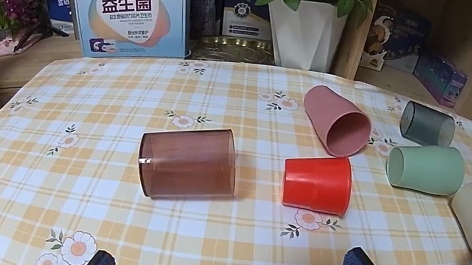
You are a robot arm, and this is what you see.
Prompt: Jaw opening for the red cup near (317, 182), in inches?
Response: 2.7 in

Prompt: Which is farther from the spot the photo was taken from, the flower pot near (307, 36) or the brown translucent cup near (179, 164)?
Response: the flower pot

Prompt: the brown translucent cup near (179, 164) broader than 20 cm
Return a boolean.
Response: false

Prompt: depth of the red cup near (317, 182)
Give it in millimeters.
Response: 266 mm

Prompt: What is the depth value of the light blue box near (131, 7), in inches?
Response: 20.8 in

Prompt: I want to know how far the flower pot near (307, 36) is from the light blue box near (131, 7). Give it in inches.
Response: 15.1 in

